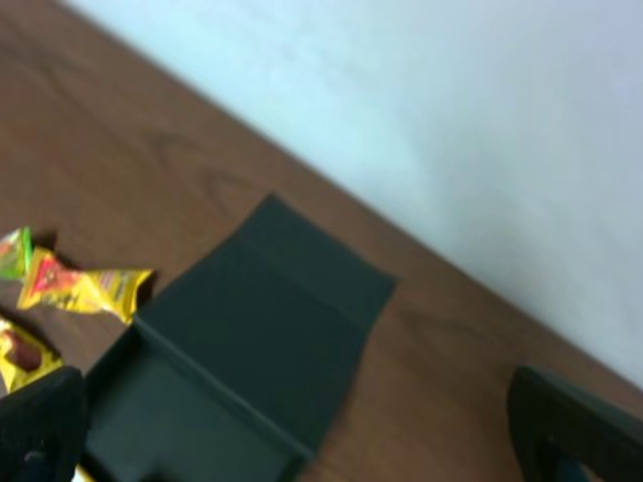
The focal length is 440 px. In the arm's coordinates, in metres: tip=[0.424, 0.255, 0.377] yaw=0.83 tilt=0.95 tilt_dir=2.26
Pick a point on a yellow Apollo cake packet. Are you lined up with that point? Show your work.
Yellow Apollo cake packet: at (97, 290)
Where the gripper would land if it went straight down: (216, 459)
Gap right in the picture ≈ -0.134 m
Gap up in the picture ≈ 0.148 m
Picture right, in the arm's axes = (cos(yaw), sin(yaw)) = (cos(0.83), sin(0.83)) = (0.675, 0.738)
Picture up, in the arm's axes = (-sin(yaw), cos(yaw)) = (-0.738, 0.675)
Move = gap right × picture right + gap up × picture up = -0.134 × (0.675, 0.738) + 0.148 × (-0.738, 0.675) = (-0.200, 0.001) m
Target = tip + move = (0.424, 0.255) + (-0.200, 0.001) = (0.224, 0.256) m
Distance to move = √((-0.200)² + 0.001²) = 0.200 m
Lined up (within 0.02 m)? 0.200 ≥ 0.02, so no
